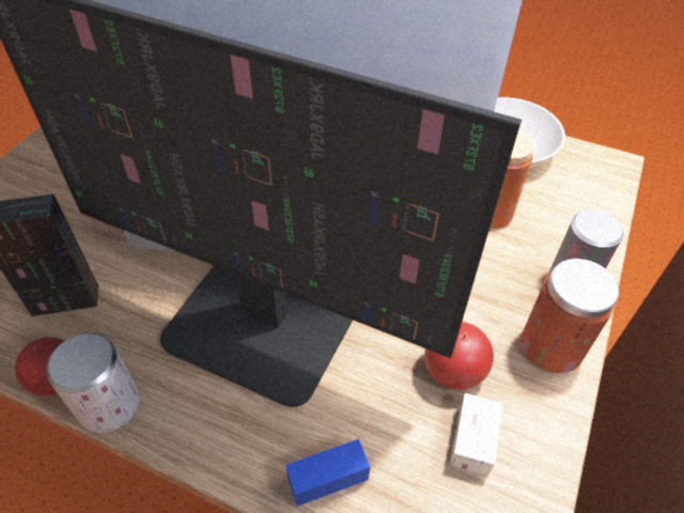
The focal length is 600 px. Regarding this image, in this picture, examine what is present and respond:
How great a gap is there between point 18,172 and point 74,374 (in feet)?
1.690

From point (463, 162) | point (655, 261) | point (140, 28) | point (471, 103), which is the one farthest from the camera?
point (655, 261)

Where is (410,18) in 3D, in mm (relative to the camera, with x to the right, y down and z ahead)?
(67, -230, 582)

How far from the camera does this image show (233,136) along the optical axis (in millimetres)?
550

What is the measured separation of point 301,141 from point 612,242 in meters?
0.452

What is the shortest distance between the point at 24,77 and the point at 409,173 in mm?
427

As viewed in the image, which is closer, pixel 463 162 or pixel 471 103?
pixel 463 162

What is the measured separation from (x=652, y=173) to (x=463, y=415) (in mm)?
1789

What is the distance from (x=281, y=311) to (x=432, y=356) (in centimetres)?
20.4

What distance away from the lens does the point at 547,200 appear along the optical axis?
975mm

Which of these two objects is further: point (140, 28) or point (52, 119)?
point (52, 119)

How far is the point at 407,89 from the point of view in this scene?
43.9 cm

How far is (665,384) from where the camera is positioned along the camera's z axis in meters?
0.958

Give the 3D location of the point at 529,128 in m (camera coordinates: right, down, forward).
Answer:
(0.331, -0.225, 1.062)

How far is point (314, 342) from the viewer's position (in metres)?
0.786

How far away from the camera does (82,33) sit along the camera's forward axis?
54.0 cm

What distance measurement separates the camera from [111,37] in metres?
0.528

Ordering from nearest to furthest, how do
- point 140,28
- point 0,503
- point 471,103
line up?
1. point 140,28
2. point 471,103
3. point 0,503

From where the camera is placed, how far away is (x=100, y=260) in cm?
88.4

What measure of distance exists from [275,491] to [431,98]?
46.7 centimetres

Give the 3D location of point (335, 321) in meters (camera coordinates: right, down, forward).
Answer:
(-0.009, 0.087, 0.808)

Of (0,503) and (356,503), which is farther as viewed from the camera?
(0,503)

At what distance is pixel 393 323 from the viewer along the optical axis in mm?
653
